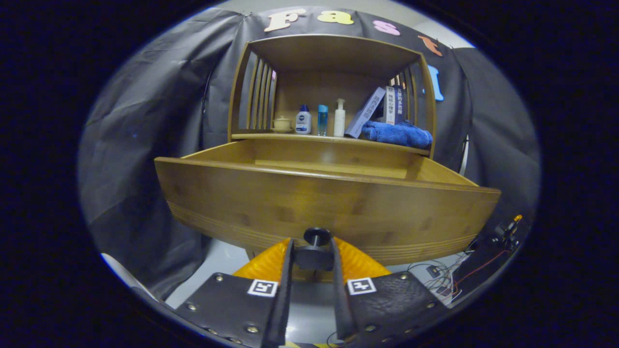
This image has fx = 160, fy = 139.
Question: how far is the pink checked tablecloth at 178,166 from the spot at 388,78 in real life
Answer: Pink checked tablecloth not found

Question: Not the pixel distance, the real one: how far is the spot at 275,275 from the half-open drawer at 329,208?
Answer: 8.6 centimeters

Question: Point to the blue towel.
Answer: 397,133

Question: Between the spot at 354,232 and the small lidded cup, which is at greater depth?
Answer: The small lidded cup

